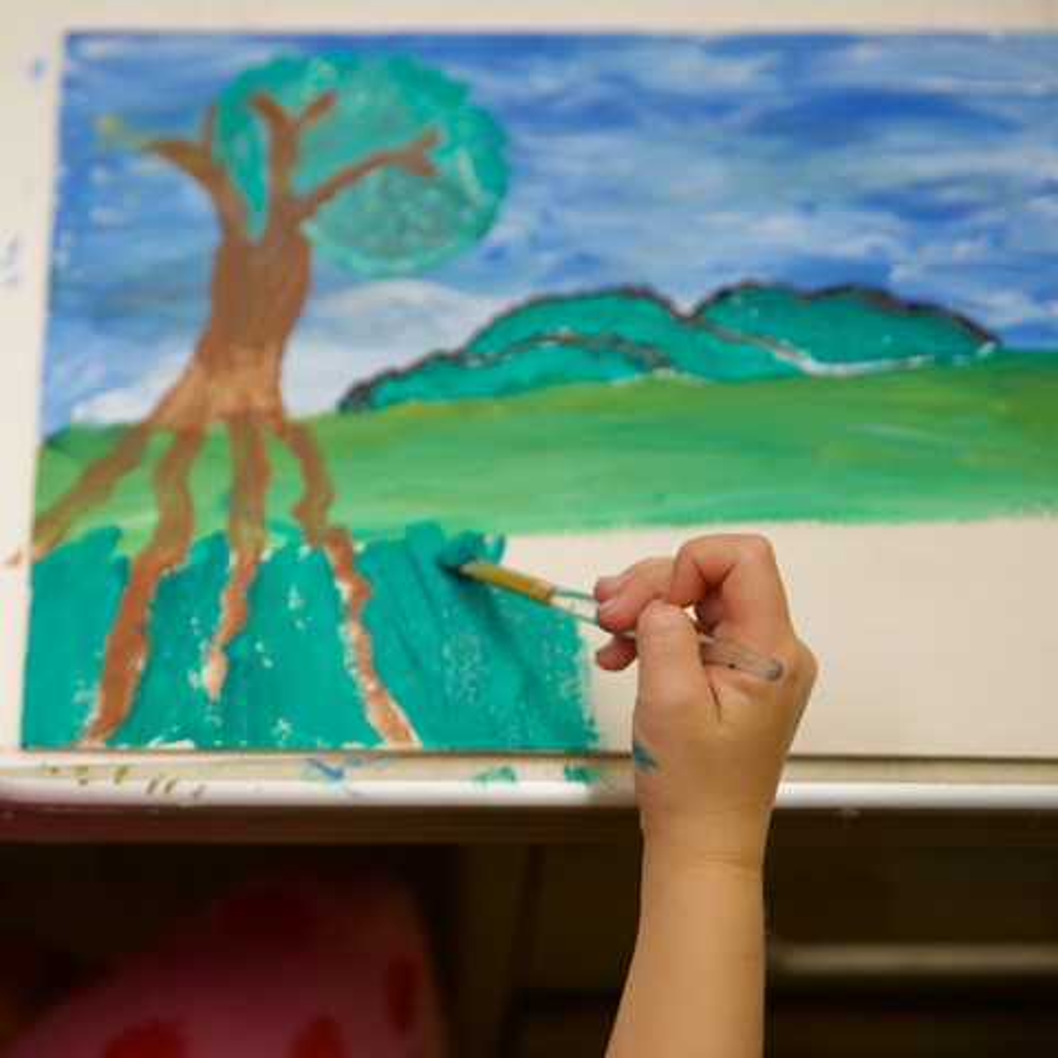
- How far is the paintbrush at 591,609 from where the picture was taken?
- Approx. 63.4 cm
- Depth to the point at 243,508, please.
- Approx. 65.9 cm
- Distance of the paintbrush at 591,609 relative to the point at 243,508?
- Approx. 13.1 cm
